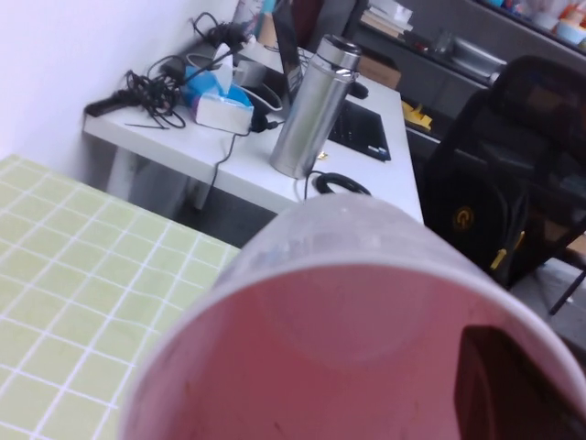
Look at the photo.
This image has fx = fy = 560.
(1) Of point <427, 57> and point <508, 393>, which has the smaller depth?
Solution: Point <508, 393>
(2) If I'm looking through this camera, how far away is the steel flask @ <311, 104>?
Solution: 0.87 meters
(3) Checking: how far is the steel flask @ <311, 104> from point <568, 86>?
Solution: 0.97 meters
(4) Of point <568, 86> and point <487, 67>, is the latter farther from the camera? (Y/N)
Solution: Y
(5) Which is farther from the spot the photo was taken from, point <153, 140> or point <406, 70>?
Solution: Point <406, 70>
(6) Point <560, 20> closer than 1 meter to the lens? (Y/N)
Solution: N
